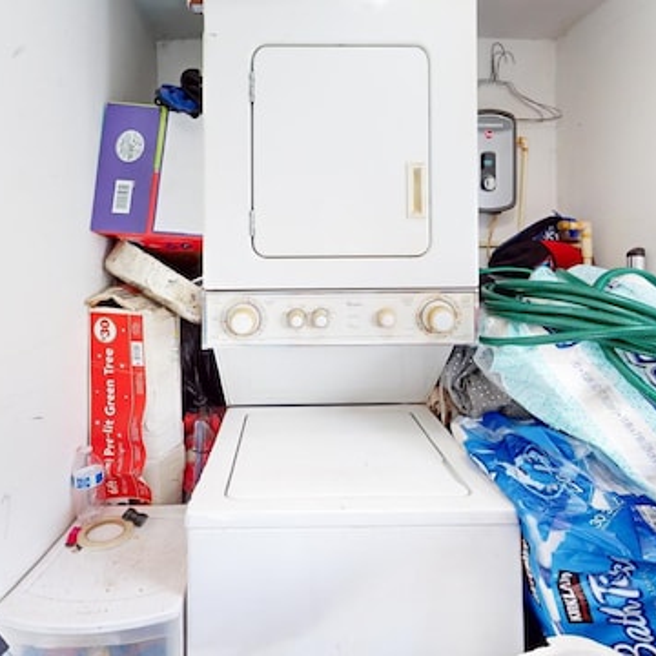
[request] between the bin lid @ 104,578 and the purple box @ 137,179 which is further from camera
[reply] The purple box is farther.
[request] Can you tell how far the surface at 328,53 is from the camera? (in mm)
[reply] The depth is 1317 millimetres.
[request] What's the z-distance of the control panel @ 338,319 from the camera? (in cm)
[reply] It's 133.7 centimetres away.
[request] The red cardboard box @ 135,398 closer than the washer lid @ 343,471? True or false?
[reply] false
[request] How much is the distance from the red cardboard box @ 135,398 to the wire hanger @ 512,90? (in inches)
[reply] They're about 66.6 inches apart.
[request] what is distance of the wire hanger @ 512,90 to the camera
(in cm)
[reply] Looks like 203.1 centimetres.
